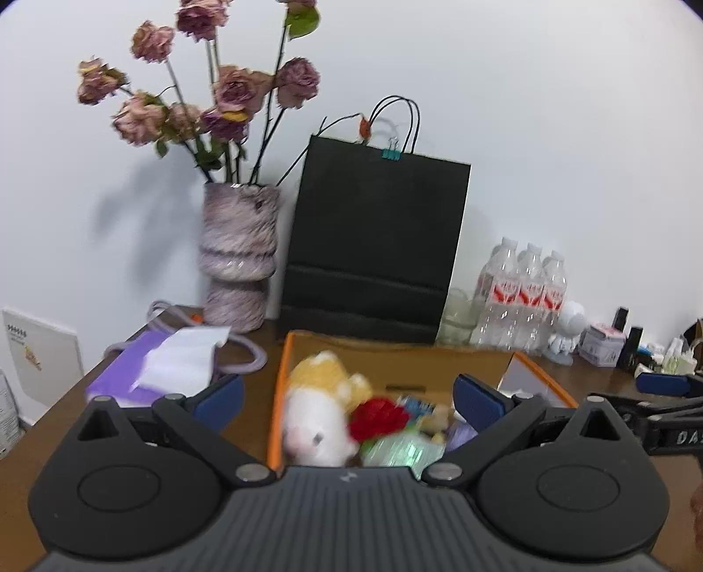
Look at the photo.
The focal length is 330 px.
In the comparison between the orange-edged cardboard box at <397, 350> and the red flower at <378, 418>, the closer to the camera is the red flower.
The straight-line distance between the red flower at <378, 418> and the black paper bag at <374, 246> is 11.1 inches.
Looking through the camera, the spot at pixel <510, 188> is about 22.3 inches away.
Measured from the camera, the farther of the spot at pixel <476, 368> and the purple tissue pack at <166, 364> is the spot at pixel <476, 368>.
